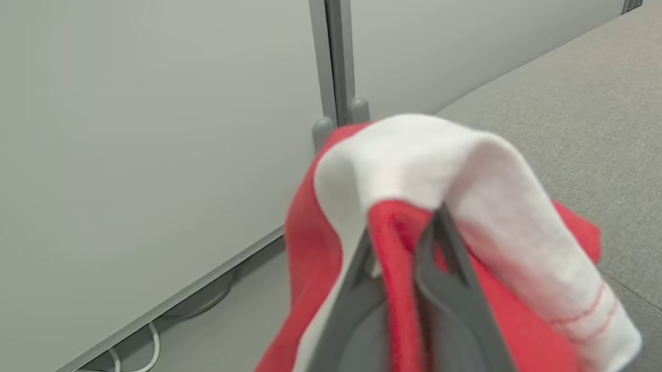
Say whether point (x=265, y=113) is located less than 33cm from the camera that shot this. Return a boolean.
False
Can you tell how far point (x=1, y=304) is from the camera? Answer in a sentence.
From the viewpoint of this photo, point (x=1, y=304) is 60.8cm away.
Check which of point (x=397, y=46) and point (x=655, y=258) is farther from the camera. Answer in a sentence.
In terms of distance to the camera, between point (x=397, y=46) and point (x=655, y=258) the larger belongs to point (x=397, y=46).
how far point (x=1, y=304) from point (x=655, y=258)
Answer in a sentence.
The Euclidean distance from point (x=1, y=304) to point (x=655, y=258) measures 67.7cm.
depth from camera for point (x=200, y=100)
Answer in a sentence.
Measured from the camera, point (x=200, y=100) is 64.6cm away.
Which one is more in the foreground, point (x=299, y=51) or point (x=268, y=248)? Answer in a sentence.
Comparing point (x=299, y=51) and point (x=268, y=248), the smaller distance from the camera belongs to point (x=299, y=51).
